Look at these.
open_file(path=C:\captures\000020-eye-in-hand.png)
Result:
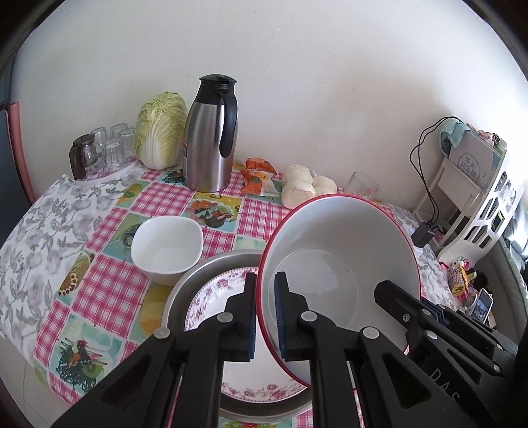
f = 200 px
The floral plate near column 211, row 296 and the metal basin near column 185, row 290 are 1.4 inches apart.
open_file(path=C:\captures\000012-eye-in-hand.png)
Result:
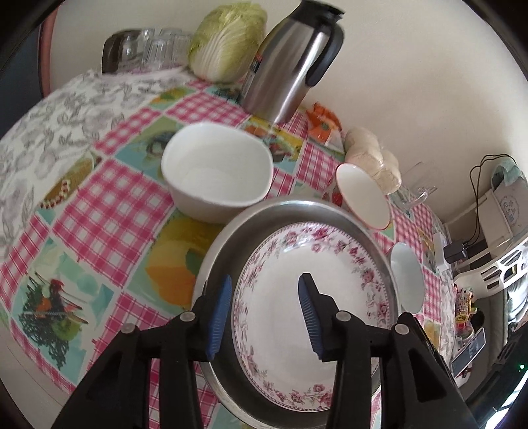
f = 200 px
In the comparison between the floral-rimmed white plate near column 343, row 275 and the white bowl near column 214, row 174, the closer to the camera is the floral-rimmed white plate.
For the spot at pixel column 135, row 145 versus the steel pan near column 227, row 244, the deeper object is the spot at pixel column 135, row 145.
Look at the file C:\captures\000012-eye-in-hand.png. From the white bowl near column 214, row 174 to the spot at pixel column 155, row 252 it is 4.9 inches.
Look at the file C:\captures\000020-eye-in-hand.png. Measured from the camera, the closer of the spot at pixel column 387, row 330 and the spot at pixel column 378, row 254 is the spot at pixel column 387, row 330.
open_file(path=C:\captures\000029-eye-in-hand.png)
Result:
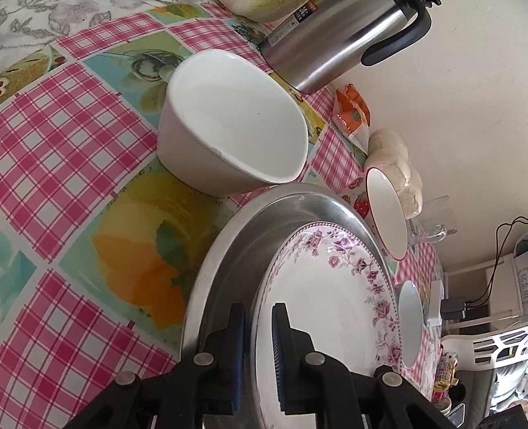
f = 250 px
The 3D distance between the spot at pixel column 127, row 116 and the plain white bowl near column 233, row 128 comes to 3.8 inches.
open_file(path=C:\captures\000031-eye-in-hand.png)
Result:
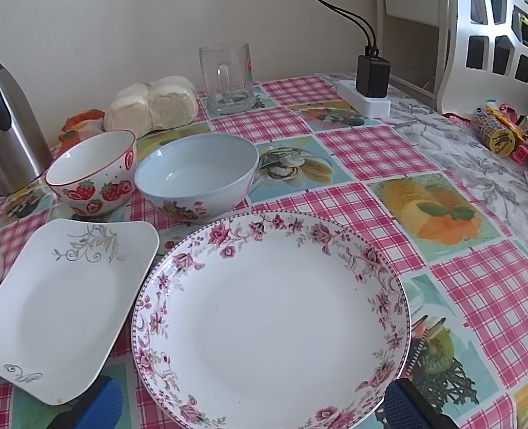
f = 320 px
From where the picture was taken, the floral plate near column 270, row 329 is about 7.9 inches away.
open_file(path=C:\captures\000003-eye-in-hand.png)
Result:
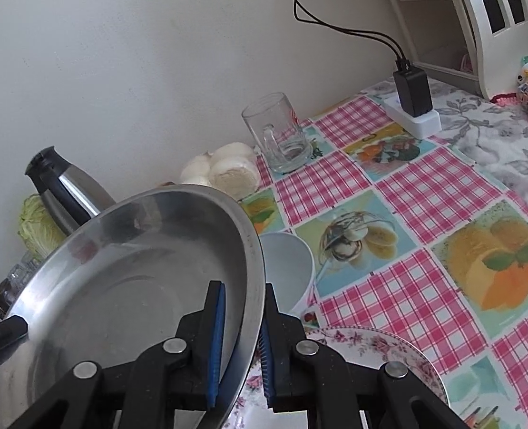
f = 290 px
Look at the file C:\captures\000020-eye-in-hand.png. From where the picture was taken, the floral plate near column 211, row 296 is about 9.7 inches away.
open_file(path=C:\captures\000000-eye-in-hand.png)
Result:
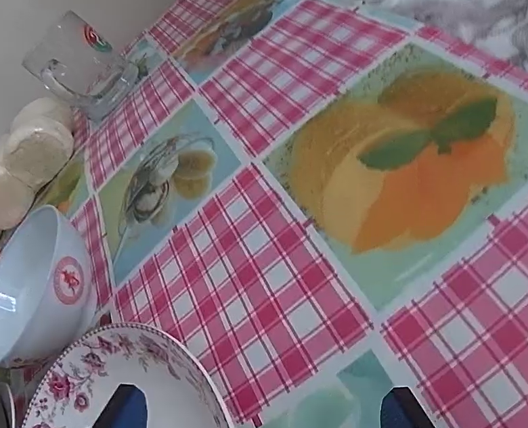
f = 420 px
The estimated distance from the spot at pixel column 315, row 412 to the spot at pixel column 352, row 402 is 0.6 inches.
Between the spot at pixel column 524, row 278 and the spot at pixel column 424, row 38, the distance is 6.1 inches.
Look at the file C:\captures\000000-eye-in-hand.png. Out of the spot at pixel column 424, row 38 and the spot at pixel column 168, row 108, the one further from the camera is the spot at pixel column 168, row 108.
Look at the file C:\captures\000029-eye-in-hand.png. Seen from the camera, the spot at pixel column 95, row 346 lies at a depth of 4.1 inches.
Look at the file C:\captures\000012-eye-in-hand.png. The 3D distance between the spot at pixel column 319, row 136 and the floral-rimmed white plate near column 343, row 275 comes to 11.2 inches.
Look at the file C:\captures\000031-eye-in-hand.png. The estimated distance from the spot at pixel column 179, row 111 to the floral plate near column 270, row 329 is 15.1 inches.
